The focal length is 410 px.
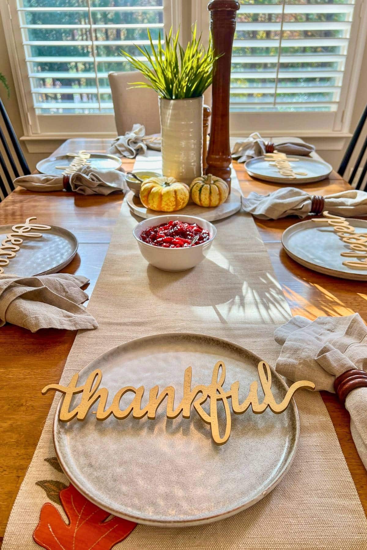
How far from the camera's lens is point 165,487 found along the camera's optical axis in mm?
433

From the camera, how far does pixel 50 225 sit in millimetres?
1006

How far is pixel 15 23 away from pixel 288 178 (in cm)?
201

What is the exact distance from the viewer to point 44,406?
56 cm

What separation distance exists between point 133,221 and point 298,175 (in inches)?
24.5

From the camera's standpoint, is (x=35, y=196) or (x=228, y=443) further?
(x=35, y=196)

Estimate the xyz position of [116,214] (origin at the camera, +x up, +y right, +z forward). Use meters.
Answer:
(0.17, -0.19, 1.17)

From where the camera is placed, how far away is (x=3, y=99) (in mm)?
2623

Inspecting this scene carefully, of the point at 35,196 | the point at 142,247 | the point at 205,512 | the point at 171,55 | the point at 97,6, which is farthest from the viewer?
the point at 97,6

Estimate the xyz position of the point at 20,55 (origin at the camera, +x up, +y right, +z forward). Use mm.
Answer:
(1306, -968, 2465)

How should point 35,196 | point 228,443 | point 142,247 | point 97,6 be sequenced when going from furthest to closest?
point 97,6
point 35,196
point 142,247
point 228,443

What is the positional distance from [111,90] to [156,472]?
1946 millimetres

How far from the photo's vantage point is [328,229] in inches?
41.1

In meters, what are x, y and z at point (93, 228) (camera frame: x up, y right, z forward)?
(0.12, -0.23, 1.08)

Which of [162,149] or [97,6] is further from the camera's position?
[97,6]

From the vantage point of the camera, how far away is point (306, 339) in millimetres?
605

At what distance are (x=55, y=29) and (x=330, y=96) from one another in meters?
1.70

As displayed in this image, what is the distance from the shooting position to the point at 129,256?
3.10 ft

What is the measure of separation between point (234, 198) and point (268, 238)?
0.26 m

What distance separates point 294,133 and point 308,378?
2399mm

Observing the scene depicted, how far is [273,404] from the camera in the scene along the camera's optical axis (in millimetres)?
504

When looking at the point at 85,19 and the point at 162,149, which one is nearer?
the point at 162,149

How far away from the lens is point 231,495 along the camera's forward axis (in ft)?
1.39
